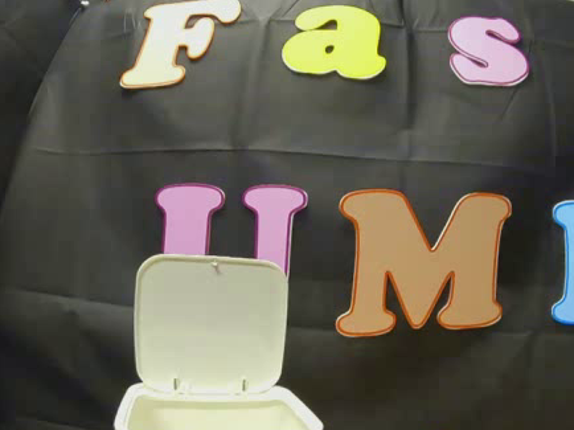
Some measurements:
The bin lid is approximately 19.0 cm in width.
